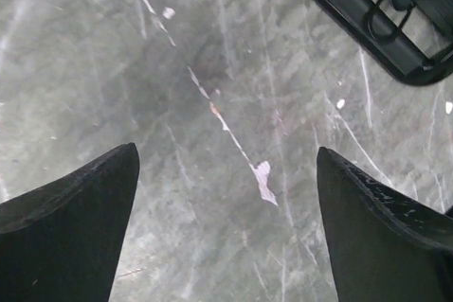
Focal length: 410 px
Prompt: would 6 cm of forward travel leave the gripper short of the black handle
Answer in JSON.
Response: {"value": true}

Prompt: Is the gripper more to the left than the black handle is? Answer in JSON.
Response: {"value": true}

